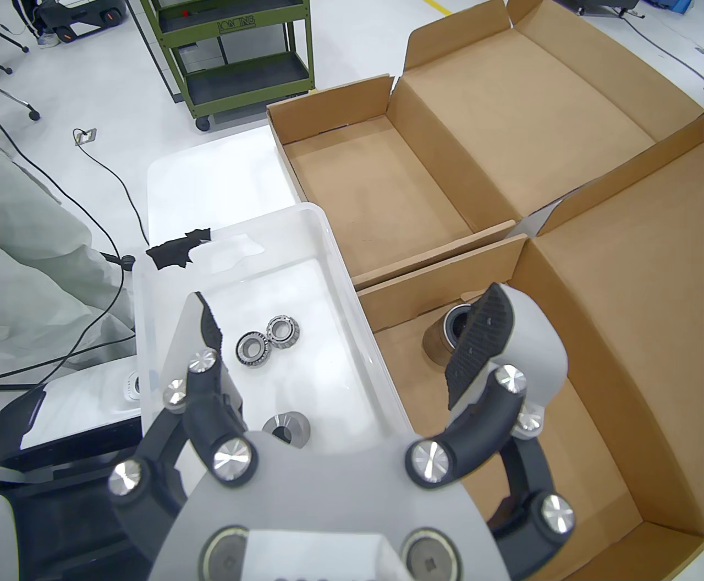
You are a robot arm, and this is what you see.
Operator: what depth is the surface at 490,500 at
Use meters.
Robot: That's 0.23 m.
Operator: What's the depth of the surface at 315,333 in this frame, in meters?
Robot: The camera is 0.31 m from the surface at 315,333.
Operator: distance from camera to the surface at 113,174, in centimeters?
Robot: Approximately 125 cm.
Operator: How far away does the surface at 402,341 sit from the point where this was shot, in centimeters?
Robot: Somewhere near 30 cm.
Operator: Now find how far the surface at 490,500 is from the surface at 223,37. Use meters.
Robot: Somewhere around 1.97 m.
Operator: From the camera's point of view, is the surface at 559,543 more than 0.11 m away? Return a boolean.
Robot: false
